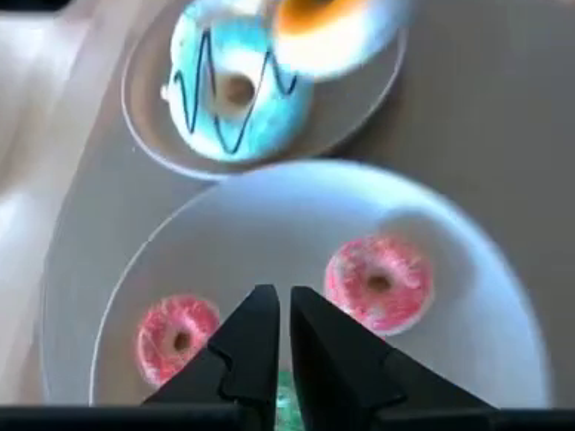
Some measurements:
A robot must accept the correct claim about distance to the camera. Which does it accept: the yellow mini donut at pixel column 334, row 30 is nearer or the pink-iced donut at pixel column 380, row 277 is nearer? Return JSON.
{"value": "the yellow mini donut is nearer"}
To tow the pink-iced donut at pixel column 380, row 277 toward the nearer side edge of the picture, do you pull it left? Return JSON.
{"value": "no"}
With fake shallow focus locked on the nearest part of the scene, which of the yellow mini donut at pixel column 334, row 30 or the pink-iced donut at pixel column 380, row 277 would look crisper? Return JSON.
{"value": "the yellow mini donut"}
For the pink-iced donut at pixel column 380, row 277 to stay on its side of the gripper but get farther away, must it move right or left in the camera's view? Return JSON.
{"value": "right"}
